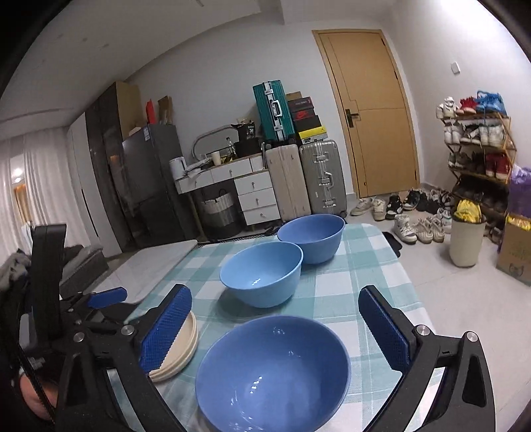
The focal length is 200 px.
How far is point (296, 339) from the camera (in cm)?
22.5
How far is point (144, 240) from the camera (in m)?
2.228
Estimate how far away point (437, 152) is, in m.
1.524
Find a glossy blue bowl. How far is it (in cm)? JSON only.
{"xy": [319, 248], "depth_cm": 42.2}
